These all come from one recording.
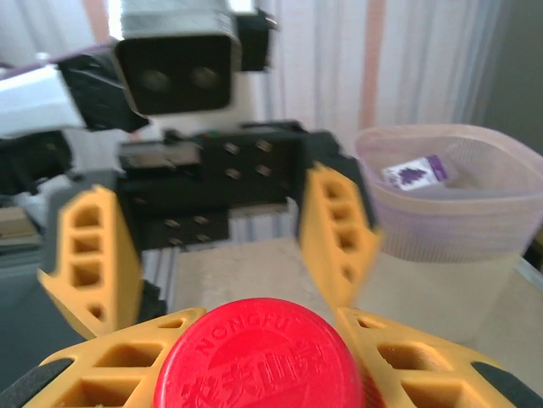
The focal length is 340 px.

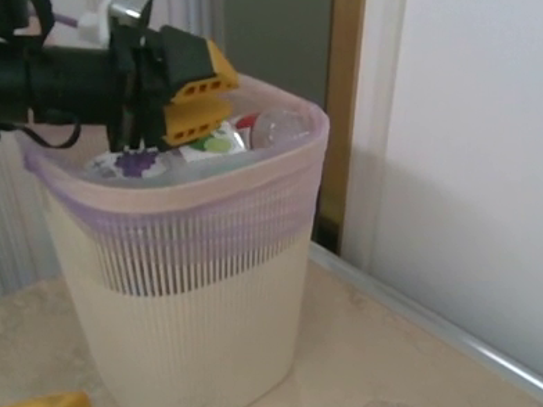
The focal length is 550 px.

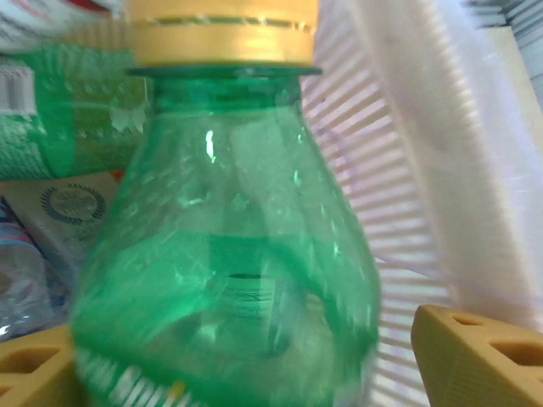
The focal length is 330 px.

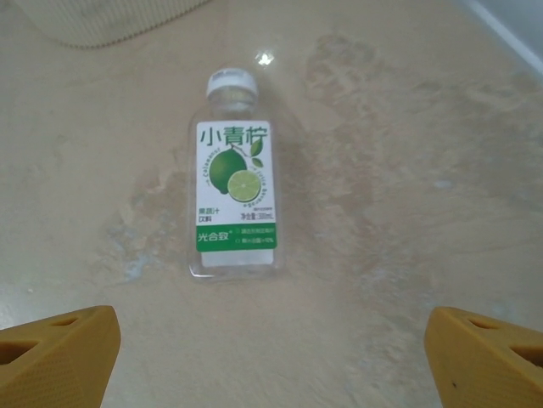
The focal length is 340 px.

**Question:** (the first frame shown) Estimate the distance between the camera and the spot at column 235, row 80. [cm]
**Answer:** Relative to the camera, the spot at column 235, row 80 sits at a depth of 13.2 cm.

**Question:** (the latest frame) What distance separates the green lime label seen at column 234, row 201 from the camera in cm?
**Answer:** The picture puts the green lime label seen at column 234, row 201 at a depth of 22.3 cm.

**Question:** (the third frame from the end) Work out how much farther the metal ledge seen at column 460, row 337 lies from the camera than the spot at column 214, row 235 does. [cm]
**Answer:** The front-to-back separation from the spot at column 214, row 235 back to the metal ledge seen at column 460, row 337 is 23.6 cm.

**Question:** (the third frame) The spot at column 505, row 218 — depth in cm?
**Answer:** From where the picture was taken, the spot at column 505, row 218 is about 7.5 cm away.

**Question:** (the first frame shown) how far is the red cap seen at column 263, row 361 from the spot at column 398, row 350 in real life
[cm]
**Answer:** A straight line from the spot at column 398, row 350 to the red cap seen at column 263, row 361 would be 3.6 cm long.

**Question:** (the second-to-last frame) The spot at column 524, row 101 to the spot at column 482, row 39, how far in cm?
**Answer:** The 3D distance between the spot at column 524, row 101 and the spot at column 482, row 39 comes to 14.9 cm.

